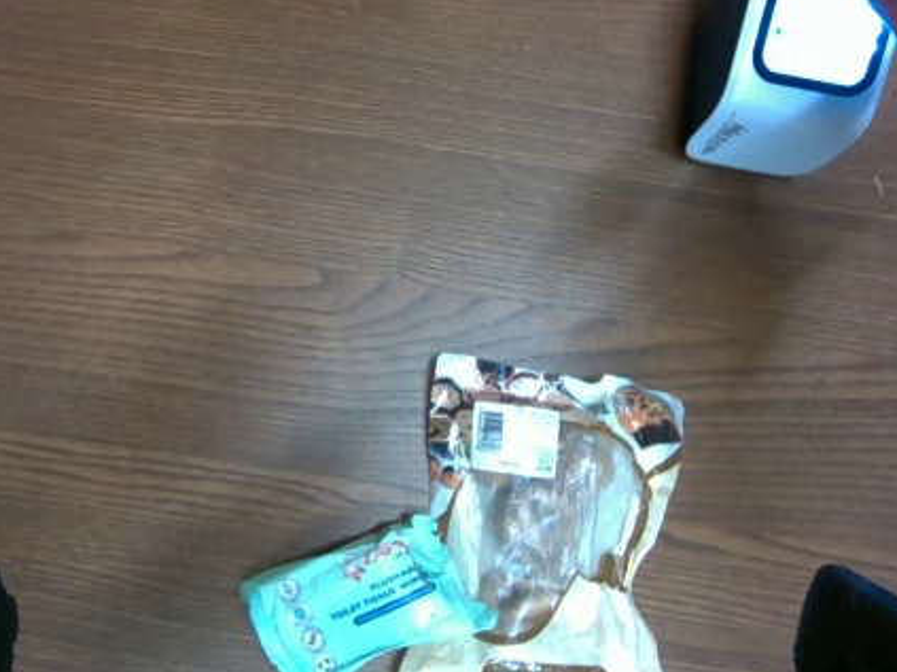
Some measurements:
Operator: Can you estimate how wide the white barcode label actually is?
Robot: 0.047 m.
